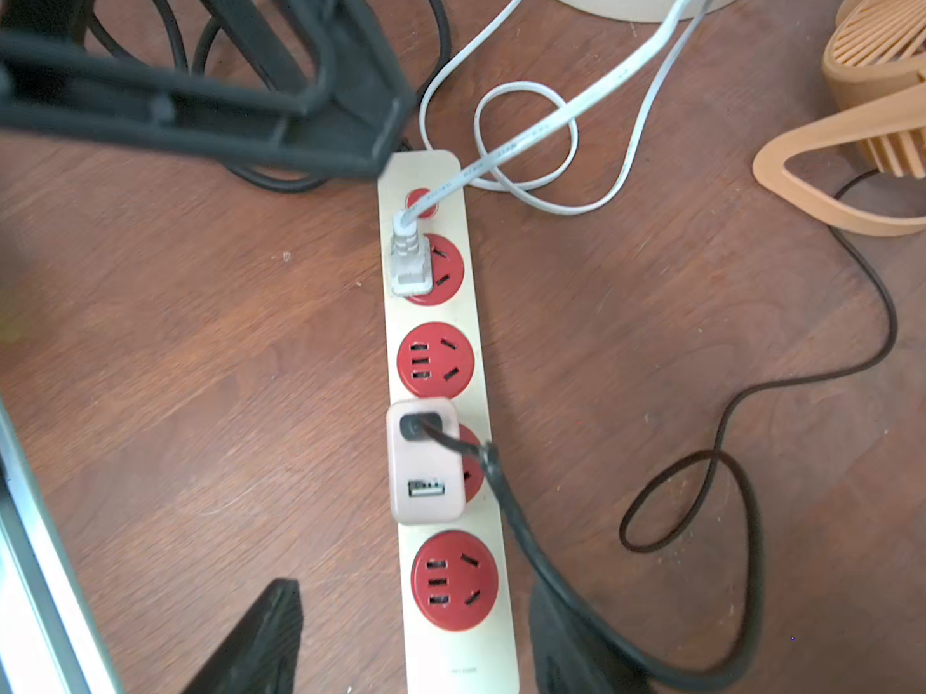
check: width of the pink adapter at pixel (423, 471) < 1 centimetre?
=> nope
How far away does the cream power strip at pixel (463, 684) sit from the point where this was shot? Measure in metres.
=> approx. 0.172 metres
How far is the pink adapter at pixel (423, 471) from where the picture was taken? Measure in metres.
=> approx. 0.146 metres
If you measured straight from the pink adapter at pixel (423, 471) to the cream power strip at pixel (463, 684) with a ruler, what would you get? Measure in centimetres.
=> approx. 9.1 centimetres
